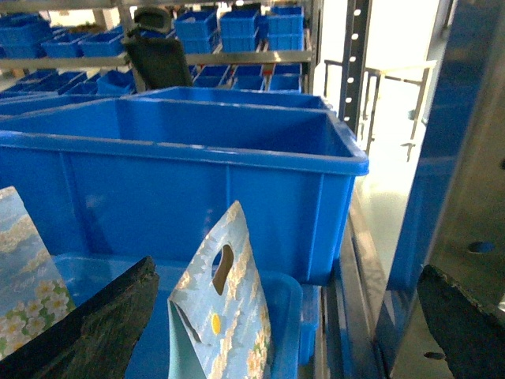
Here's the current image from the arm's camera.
jaw tips to the flower gift bag at [35, 300] forward along the approach axis - 13.0 cm.
claw alignment to the flower gift bag at [35, 300] - Left by 22.4 cm / down by 16.6 cm.
